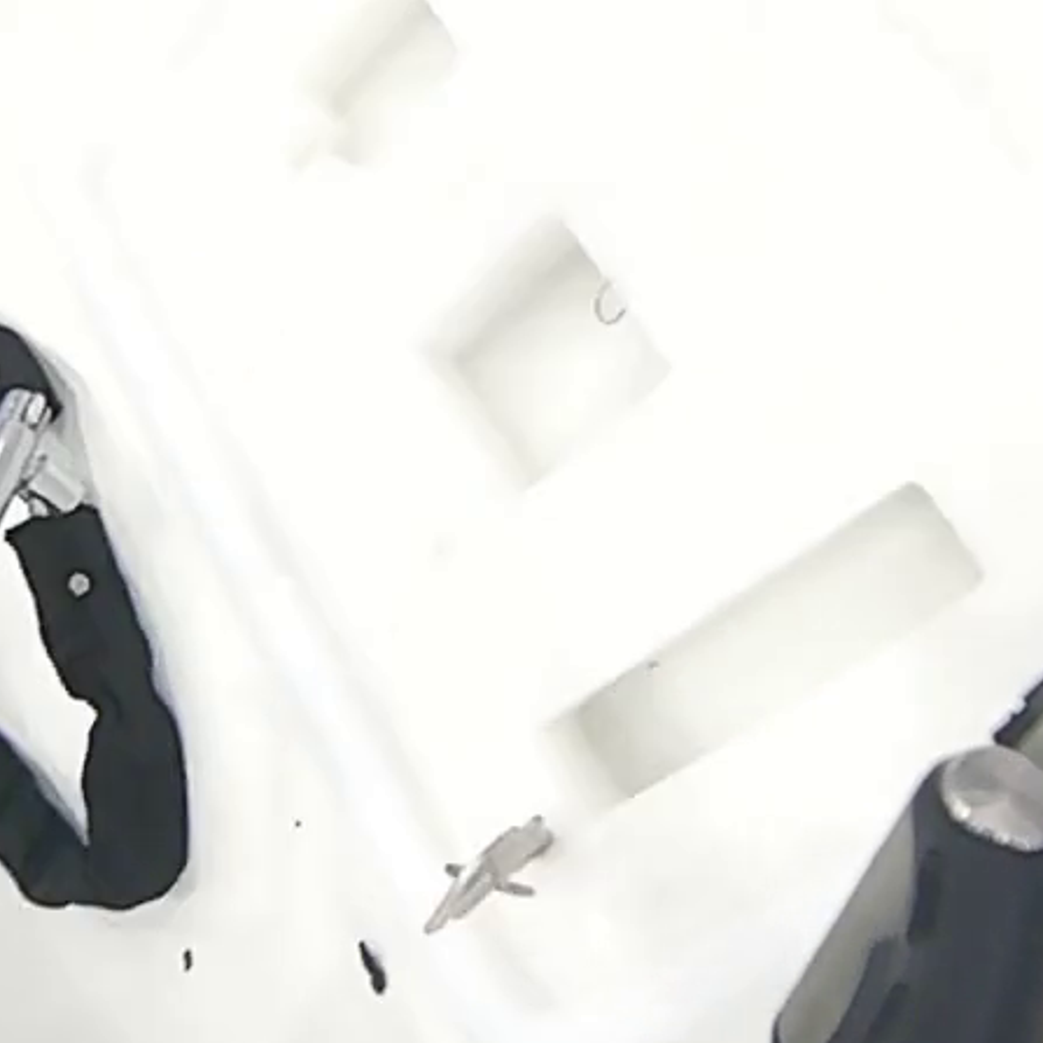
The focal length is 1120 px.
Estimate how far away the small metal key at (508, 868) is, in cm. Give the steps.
Physical span ≈ 4.0 cm
Edge pixels: (431, 910), (554, 844)
Span in pixels = √((554 - 431)² + (910 - 844)²) = 140 px
Depth = focal length × physical span / span in pixels = 1120 × 4.0 / 140 = 32.0 cm
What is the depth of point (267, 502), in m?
0.349
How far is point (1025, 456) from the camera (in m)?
0.209
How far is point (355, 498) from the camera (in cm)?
28.5
